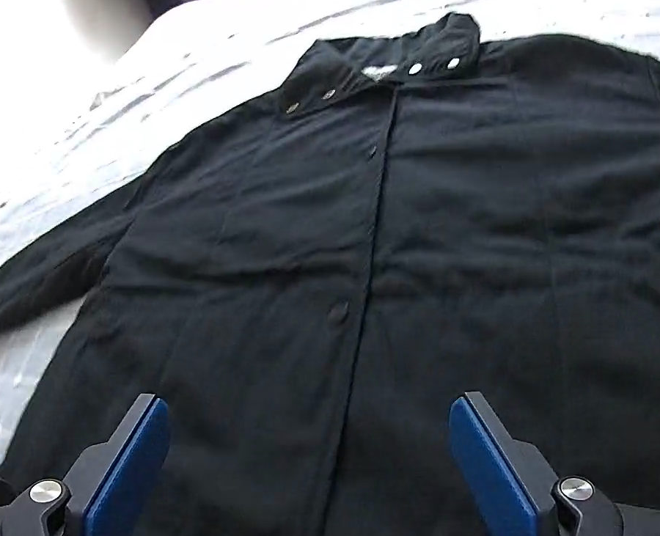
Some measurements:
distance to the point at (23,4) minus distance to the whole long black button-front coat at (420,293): 1.202 metres
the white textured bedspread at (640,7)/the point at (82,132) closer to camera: the white textured bedspread at (640,7)
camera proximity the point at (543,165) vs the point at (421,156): the point at (543,165)
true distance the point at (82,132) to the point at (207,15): 0.578 metres
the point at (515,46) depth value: 0.397 metres
